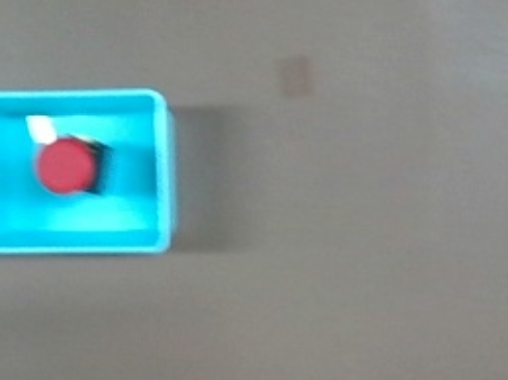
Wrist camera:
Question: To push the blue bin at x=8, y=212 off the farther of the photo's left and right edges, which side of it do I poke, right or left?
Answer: left

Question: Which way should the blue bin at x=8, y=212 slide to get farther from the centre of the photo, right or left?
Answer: left

